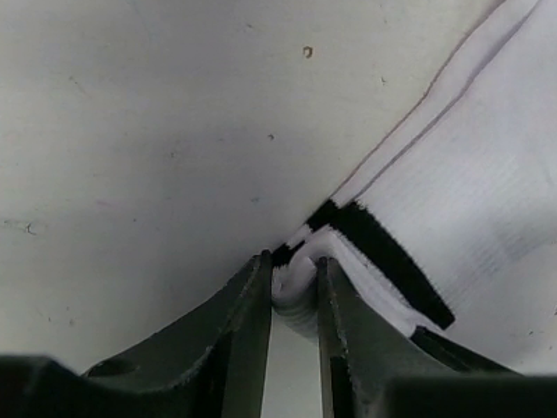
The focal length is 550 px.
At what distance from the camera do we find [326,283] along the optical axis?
0.395 feet

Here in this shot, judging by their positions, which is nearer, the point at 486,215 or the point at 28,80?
the point at 28,80

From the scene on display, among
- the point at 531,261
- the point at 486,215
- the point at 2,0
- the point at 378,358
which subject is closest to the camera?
the point at 378,358

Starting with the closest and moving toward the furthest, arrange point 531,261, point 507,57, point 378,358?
1. point 378,358
2. point 507,57
3. point 531,261

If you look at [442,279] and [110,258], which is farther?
[442,279]

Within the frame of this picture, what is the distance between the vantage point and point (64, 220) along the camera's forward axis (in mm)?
125

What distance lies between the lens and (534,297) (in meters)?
0.22

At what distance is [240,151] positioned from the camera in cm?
13.6

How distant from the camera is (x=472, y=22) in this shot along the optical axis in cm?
15.0

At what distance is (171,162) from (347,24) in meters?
0.06

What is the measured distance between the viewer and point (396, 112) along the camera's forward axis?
0.495 ft

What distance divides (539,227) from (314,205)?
93 mm

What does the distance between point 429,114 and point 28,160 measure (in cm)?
10.5

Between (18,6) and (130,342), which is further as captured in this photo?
(130,342)

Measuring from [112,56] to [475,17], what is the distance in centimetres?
9.9

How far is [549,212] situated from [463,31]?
79 millimetres

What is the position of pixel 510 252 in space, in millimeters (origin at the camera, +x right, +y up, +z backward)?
(84, -16, -191)

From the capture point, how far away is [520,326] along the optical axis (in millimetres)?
221

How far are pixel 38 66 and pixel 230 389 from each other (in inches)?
2.91

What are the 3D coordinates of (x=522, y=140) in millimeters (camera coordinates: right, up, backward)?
(79, 22, -171)

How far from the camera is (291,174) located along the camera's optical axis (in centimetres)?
14.5

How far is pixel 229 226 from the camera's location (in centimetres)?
14.3

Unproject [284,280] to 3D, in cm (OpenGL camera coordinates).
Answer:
(0.2, -2.0, -15.5)
